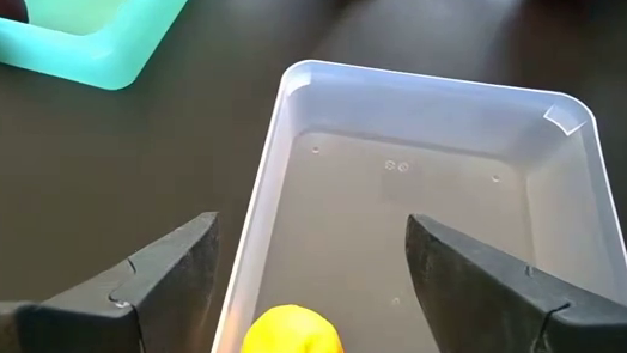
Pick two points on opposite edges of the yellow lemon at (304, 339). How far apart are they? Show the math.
Real size ≈ 4.9 cm
Opposite edges: (243, 339), (340, 339)
Apparent size = 340 - 243 = 97 px
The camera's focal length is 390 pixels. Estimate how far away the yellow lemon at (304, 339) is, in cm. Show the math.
Distance from the camera = focal length · real size / apparent size = 390 · 4.9 / 97 = 19.7 cm
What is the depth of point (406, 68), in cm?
33.2
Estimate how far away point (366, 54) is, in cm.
34.2
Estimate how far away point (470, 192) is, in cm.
27.4
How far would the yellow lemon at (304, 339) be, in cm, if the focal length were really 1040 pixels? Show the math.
Distance from the camera = focal length · real size / apparent size = 1040 · 4.9 / 97 = 52.5 cm
